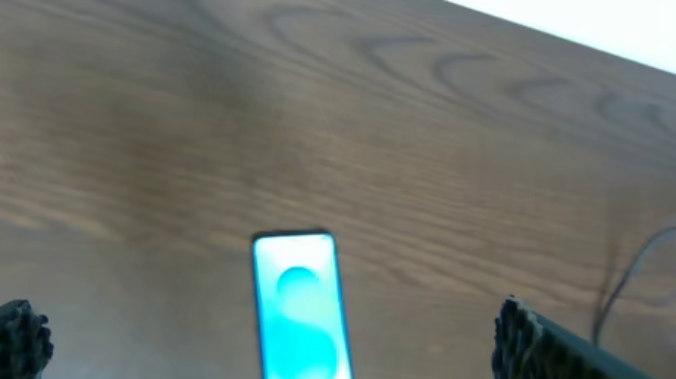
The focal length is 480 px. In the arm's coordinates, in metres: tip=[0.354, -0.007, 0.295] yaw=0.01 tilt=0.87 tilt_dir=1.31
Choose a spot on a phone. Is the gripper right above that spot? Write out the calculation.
Phone: pixel (299, 303)
Going straight down, the gripper lands at: (153, 346)
Error right in the image ≈ 0.115 m
Error up in the image ≈ 0.035 m
Image right, in the arm's axes = (cos(yaw), sin(yaw)) = (cos(0.01), sin(0.01)) = (1.000, 0.010)
Image up, in the arm's axes = (-sin(yaw), cos(yaw)) = (-0.010, 1.000)
Move = error right · image right + error up · image up = 0.115 · (1.000, 0.010) + 0.035 · (-0.010, 1.000) = (0.115, 0.036) m
New position = tip + move = (0.354, -0.007) + (0.115, 0.036) = (0.469, 0.029) m
Distance to move = √(0.115² + 0.036²) = 0.121 m
Lined up (within 0.02 m)? 0.121 ≥ 0.02, so no
